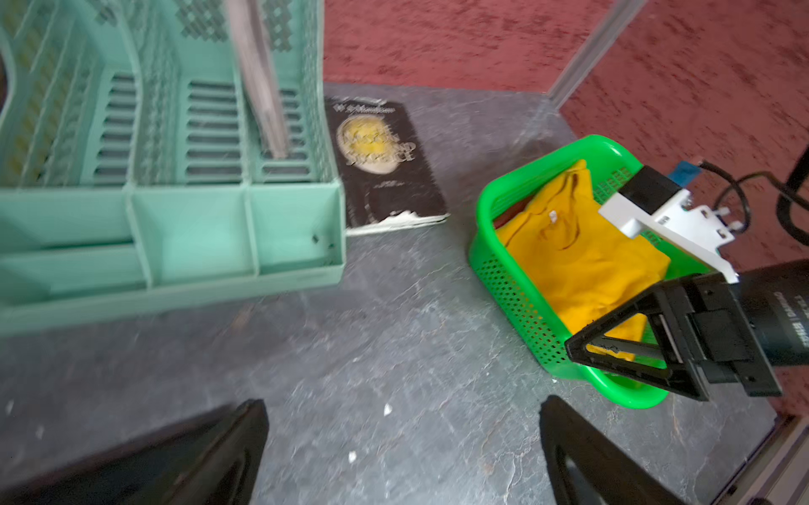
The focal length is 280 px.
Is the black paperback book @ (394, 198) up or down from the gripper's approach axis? down
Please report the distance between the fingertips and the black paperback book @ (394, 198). 31.4 centimetres
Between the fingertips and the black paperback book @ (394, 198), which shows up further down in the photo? the fingertips
